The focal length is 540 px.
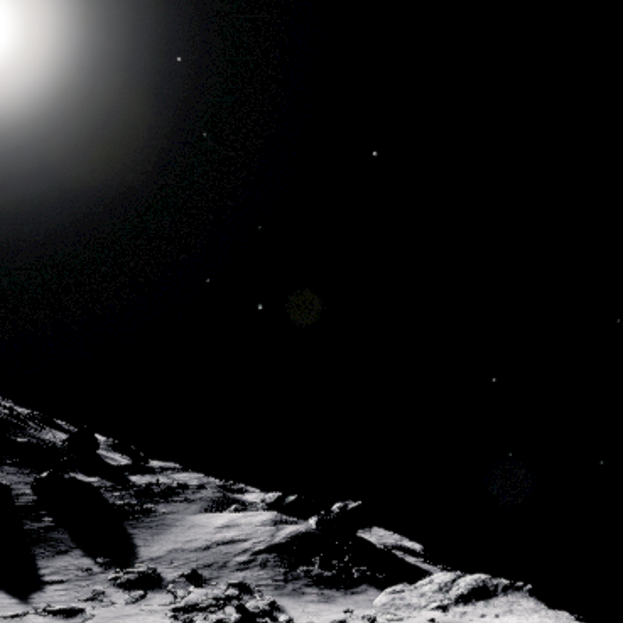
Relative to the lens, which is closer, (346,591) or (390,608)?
(390,608)

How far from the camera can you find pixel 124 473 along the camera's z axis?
5787 centimetres

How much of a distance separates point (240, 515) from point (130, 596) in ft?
50.7

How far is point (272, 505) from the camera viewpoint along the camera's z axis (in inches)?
1883

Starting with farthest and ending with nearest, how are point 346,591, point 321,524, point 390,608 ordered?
point 321,524 → point 346,591 → point 390,608

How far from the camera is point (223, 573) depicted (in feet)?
111

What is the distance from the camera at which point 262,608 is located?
26975 millimetres

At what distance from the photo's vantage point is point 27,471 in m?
52.5

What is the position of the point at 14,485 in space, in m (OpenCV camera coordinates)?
(-24.38, 15.65, 47.84)

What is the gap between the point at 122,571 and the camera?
33162 millimetres

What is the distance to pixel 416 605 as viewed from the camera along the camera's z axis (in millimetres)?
28422

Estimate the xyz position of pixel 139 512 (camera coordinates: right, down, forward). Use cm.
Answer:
(-1388, 1752, 4523)

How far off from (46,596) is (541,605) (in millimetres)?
27325

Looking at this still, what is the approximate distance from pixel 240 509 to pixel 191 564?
12.5m

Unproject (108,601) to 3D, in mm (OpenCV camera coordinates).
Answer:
(-10690, 16150, 28928)

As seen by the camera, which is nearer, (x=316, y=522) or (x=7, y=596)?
(x=7, y=596)

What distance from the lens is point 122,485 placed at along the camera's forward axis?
53.1m

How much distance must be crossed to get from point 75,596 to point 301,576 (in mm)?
12690

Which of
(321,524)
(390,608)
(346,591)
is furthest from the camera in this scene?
(321,524)

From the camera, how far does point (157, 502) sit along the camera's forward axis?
4841cm

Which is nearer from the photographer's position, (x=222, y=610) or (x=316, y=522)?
(x=222, y=610)

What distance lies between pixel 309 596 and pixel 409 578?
8682mm

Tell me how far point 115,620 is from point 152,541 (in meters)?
13.0
